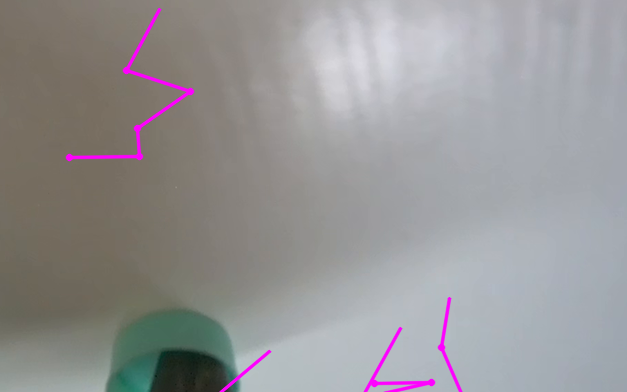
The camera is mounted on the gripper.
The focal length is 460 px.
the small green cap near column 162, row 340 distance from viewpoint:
0.09 m
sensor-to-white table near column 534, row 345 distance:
0.12 m
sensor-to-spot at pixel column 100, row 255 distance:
0.08 m
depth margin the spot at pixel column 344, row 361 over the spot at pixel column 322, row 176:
0.03 m
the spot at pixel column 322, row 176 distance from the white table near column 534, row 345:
0.07 m
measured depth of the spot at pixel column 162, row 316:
0.09 m
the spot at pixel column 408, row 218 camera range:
0.09 m
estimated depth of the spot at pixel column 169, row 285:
0.09 m
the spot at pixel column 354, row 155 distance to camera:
0.08 m
